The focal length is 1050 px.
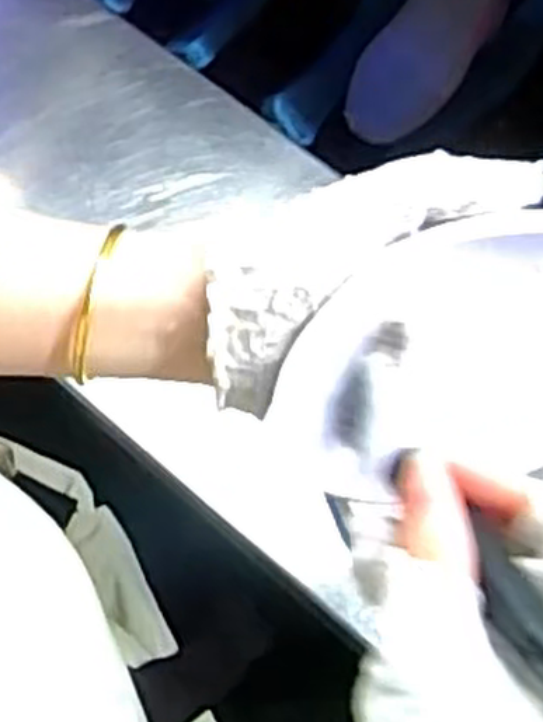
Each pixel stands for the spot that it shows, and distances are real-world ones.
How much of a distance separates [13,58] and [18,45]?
0.035 feet

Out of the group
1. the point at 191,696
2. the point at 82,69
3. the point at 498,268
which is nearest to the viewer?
the point at 498,268

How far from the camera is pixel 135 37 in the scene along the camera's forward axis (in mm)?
765

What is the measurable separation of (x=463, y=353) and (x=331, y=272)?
0.172 ft

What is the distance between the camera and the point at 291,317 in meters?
0.36

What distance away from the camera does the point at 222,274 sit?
36.3cm

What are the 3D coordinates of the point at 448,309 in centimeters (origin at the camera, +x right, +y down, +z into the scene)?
(6.0, -1.8, 36.6)

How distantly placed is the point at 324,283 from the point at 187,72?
45.4 centimetres

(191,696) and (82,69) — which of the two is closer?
(191,696)

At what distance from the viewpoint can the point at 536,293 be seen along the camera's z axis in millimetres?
359

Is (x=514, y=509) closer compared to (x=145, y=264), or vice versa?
(x=514, y=509)

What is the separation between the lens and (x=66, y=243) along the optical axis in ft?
1.23

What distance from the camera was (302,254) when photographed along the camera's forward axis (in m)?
0.36

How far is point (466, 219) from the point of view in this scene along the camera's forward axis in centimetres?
35.7

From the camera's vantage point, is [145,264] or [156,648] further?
[156,648]

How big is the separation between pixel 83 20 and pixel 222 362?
49.5cm

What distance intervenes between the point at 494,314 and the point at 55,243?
0.512 ft

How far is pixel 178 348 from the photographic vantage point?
1.237 ft

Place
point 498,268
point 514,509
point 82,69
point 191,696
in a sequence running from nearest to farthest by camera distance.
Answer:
point 514,509 → point 498,268 → point 191,696 → point 82,69

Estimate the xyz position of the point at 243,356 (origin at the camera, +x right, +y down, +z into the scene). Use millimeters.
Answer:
(-10, -2, 369)

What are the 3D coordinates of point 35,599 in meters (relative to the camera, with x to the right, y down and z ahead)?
(-0.069, 0.069, 0.310)

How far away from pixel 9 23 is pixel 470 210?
535 millimetres

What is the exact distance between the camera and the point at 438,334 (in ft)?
1.21
